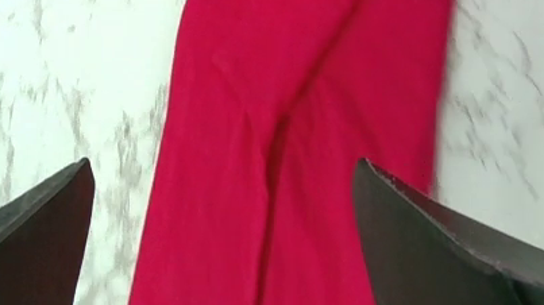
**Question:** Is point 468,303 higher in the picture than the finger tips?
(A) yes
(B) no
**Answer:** B

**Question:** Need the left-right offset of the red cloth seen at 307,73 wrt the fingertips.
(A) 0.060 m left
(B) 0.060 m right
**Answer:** B

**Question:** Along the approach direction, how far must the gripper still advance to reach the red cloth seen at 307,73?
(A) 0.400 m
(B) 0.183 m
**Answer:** B

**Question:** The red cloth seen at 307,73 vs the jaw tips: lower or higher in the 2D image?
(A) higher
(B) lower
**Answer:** A

